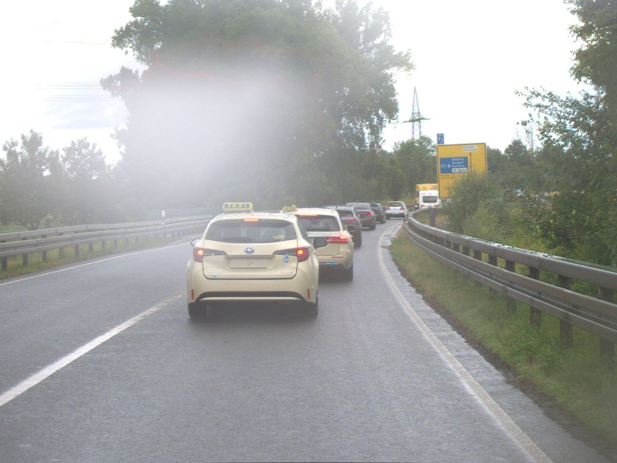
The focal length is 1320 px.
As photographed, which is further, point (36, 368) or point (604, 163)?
point (604, 163)

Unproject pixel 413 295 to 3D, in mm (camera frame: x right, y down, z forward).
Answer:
(1786, 1086, 22489)

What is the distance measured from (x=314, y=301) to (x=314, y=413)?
7.19 meters

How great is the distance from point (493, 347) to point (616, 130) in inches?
433

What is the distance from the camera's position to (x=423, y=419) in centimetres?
967

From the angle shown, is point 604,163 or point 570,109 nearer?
point 604,163

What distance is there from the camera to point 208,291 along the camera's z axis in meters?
17.1

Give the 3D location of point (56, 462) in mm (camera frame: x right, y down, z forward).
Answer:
(-1505, 1364, 7887)

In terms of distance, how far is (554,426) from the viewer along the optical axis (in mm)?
9315

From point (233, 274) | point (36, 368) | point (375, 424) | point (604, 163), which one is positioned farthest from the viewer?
point (604, 163)

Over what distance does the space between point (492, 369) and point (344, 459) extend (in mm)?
4916

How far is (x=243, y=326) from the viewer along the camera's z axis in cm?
1716

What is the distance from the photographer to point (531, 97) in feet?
83.4

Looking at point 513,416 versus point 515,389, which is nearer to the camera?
point 513,416

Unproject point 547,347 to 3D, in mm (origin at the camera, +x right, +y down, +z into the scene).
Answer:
(2273, 1099, 12579)

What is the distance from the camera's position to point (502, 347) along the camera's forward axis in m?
13.8

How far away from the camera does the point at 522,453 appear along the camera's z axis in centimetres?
828

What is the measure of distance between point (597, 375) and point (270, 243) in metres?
6.33

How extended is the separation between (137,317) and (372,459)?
10577mm

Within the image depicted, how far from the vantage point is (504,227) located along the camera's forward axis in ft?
153

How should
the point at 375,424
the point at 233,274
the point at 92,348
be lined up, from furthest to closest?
the point at 233,274
the point at 92,348
the point at 375,424

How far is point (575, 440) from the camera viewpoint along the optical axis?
886 cm

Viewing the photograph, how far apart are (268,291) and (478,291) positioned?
5006mm
